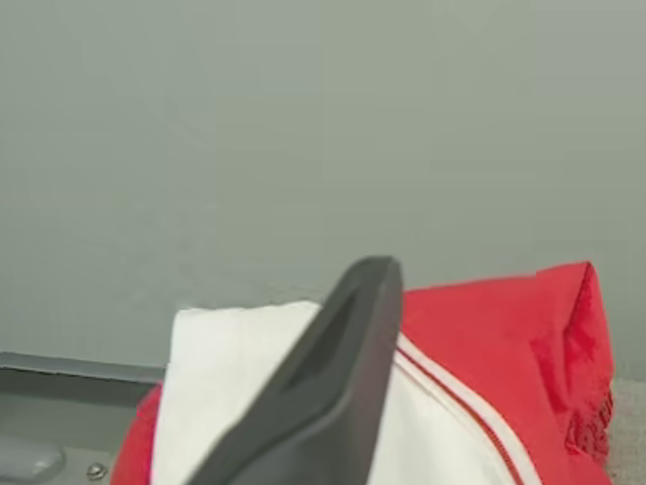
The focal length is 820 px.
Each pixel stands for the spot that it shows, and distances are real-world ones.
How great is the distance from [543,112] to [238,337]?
388mm

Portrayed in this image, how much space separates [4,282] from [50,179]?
14.1 centimetres

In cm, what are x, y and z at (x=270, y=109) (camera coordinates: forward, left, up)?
(63.4, 3.6, 10.0)

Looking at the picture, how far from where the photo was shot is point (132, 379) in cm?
85.2

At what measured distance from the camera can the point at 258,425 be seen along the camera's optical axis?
8.2 centimetres

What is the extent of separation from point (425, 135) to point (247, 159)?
0.15 metres

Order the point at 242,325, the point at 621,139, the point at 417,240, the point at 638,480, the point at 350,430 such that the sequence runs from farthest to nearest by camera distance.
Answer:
1. the point at 417,240
2. the point at 621,139
3. the point at 638,480
4. the point at 242,325
5. the point at 350,430

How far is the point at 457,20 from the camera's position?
21.56 inches

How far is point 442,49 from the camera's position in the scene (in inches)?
22.13

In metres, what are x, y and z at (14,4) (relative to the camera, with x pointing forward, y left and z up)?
(0.658, 0.216, 0.173)

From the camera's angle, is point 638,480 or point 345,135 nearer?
point 638,480

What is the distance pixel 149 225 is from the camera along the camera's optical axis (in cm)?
73.6

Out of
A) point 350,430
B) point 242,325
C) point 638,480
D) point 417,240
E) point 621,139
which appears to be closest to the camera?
point 350,430

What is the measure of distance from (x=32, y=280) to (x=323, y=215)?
0.30 m

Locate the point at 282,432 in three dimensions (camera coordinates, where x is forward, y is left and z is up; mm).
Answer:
(80, 3, -18)

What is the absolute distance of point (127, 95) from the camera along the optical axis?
26.38 inches

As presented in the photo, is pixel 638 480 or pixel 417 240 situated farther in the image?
pixel 417 240

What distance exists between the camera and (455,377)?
0.797 ft

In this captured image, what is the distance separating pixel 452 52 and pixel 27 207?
402 mm

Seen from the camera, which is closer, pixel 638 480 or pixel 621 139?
pixel 638 480

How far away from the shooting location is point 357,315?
9.6 centimetres

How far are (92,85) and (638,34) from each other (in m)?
0.41

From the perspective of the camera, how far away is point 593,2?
1.667ft
